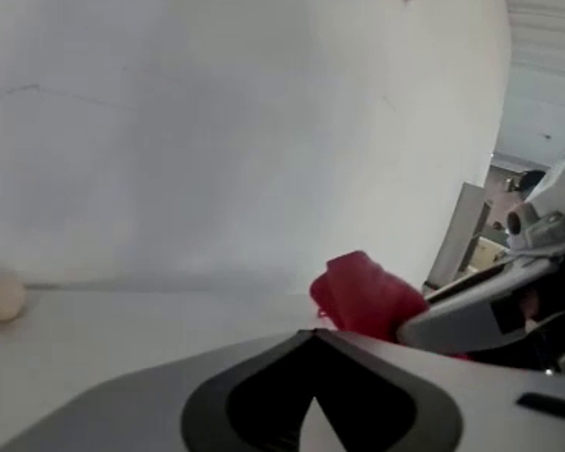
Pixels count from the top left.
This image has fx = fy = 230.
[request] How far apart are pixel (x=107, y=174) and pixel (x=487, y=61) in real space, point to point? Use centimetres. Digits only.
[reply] 147.9
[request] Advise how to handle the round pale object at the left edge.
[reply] Grip it gently around its sides so that it doesn't roll away.
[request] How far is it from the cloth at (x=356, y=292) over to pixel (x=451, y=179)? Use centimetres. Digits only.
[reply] 93.7
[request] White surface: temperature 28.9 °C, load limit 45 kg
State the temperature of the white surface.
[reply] The white surface's temperature is 28.9 °C.
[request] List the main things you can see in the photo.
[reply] Red item, round pale object, robot arm, black gripper, white surface
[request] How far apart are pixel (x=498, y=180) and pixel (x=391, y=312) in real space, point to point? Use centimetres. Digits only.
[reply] 615.0
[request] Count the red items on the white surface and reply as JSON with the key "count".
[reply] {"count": 1}
